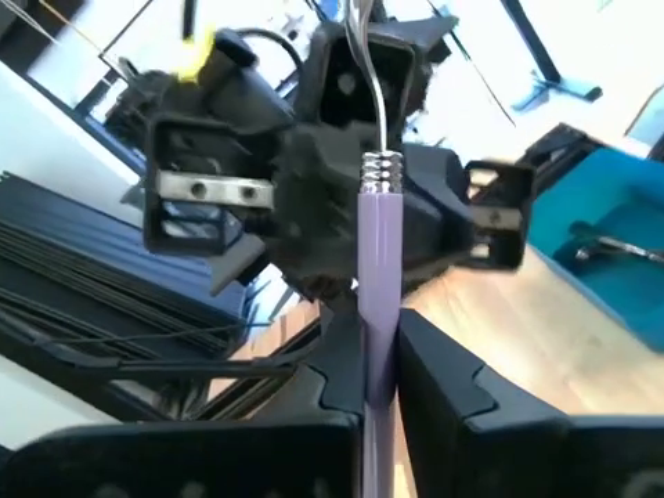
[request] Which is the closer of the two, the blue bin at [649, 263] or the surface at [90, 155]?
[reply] blue bin at [649, 263]
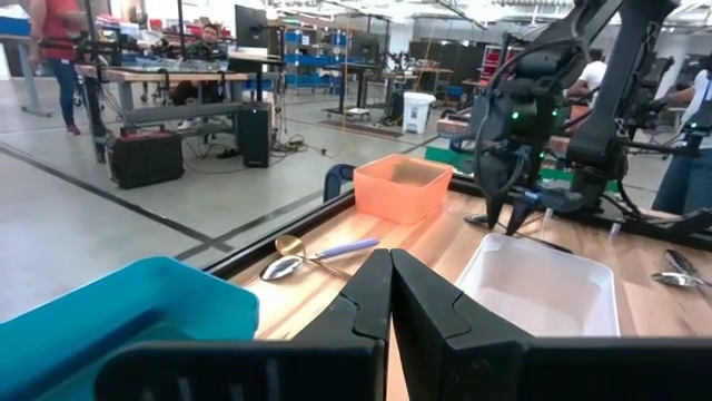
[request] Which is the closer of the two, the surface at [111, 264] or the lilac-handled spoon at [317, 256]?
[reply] lilac-handled spoon at [317, 256]
